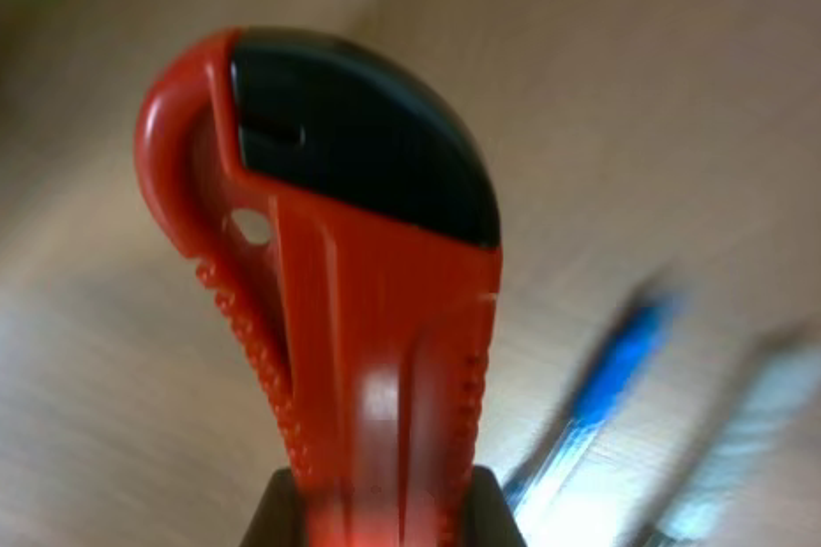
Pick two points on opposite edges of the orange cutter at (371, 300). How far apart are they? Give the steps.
True size ≈ 3.4 cm
Endpoints: (246, 353), (498, 248)
Size in the image = √((498 − 246)² + (353 − 248)²) = 273 px
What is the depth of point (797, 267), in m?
0.204
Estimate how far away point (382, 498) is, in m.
0.074
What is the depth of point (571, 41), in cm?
19.1
